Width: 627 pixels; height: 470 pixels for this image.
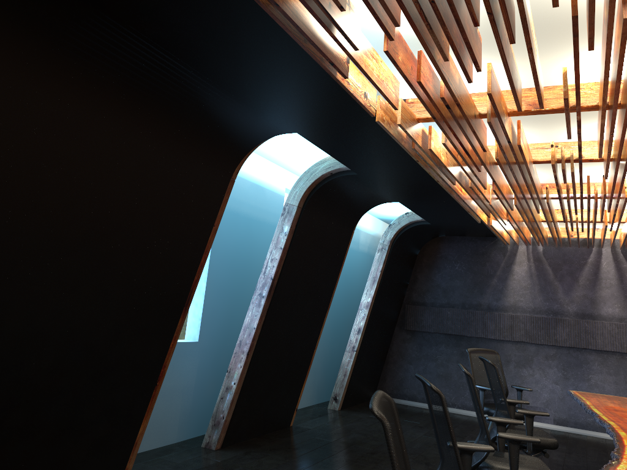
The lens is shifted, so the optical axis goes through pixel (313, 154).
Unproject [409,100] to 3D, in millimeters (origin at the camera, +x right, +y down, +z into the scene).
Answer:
(780, -443, 4370)

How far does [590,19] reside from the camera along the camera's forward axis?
7.84 ft

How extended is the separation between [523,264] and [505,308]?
0.83m

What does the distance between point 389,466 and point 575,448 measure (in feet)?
11.0

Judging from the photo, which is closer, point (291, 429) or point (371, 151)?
point (371, 151)

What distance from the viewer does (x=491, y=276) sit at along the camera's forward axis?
380 inches

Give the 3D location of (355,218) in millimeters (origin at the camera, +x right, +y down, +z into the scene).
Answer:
(578, 887, 7405)

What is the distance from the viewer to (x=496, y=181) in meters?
5.32

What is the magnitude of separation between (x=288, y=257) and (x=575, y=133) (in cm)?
339

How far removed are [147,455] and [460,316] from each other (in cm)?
611

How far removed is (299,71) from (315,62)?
0.20 m

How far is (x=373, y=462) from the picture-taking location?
580 cm

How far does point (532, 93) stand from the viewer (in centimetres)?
395

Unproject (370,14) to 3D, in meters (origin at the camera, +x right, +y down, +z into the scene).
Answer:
(0.39, -0.98, 3.74)

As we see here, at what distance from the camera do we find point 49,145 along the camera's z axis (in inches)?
131

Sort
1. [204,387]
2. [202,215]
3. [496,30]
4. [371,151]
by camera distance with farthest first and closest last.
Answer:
[204,387] > [371,151] > [202,215] > [496,30]

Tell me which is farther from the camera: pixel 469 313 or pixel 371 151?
pixel 469 313

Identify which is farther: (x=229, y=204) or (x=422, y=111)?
(x=229, y=204)

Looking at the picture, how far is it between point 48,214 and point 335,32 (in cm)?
218

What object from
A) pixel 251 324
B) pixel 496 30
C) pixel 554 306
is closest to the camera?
pixel 496 30

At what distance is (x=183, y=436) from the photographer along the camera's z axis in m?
6.00

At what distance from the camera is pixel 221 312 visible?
264 inches

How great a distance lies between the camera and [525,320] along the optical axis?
30.2 ft
